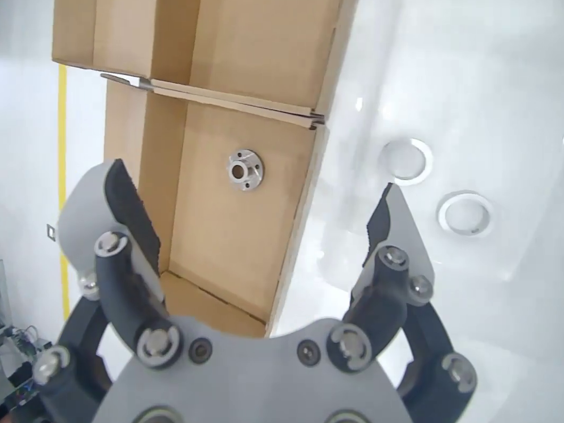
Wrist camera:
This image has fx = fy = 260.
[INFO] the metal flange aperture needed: 47 millimetres.
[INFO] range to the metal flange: 329 millimetres.
